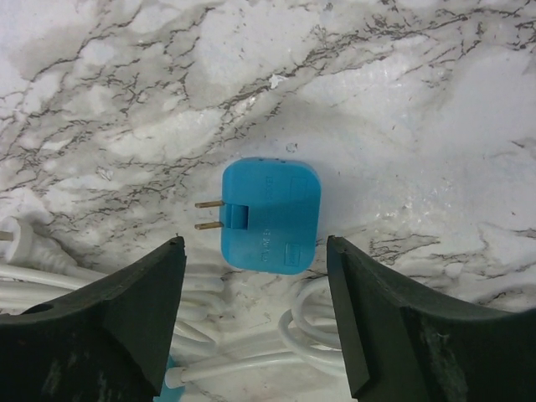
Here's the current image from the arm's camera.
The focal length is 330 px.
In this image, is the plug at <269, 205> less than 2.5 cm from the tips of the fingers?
nope
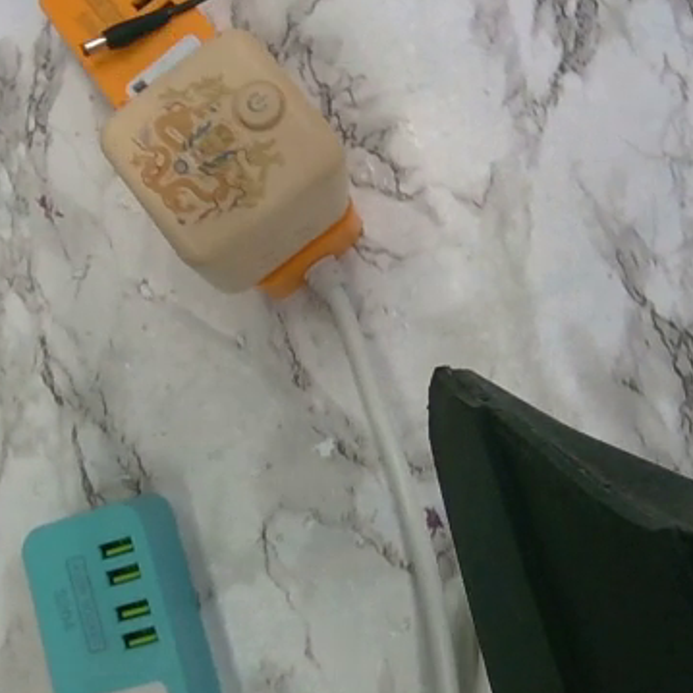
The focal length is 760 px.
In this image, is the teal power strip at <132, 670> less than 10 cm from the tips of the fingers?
nope
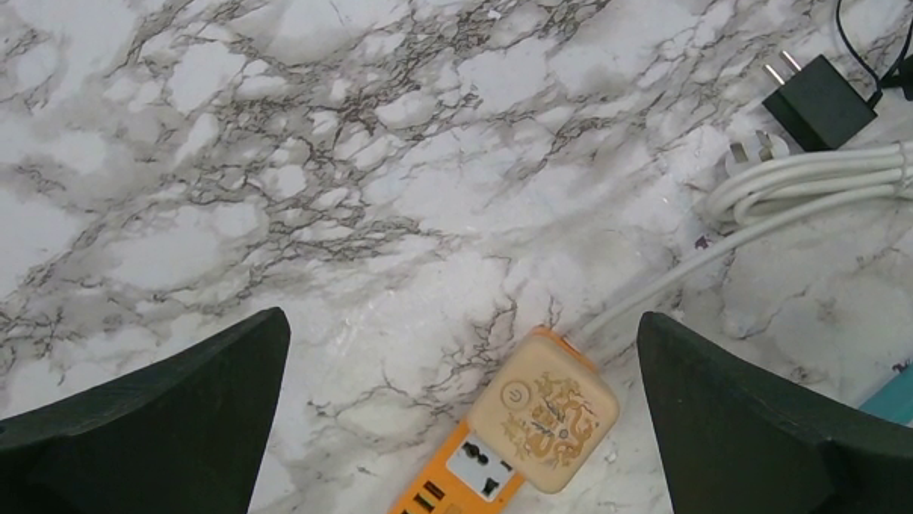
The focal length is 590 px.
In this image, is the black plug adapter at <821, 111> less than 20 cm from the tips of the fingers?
nope
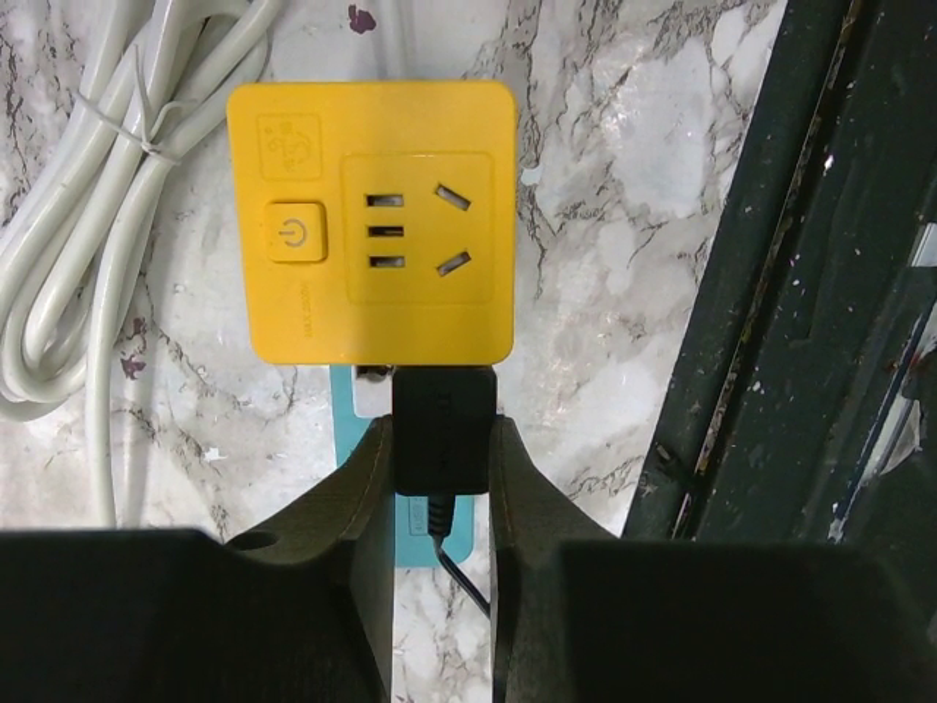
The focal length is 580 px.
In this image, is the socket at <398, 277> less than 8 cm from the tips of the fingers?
yep
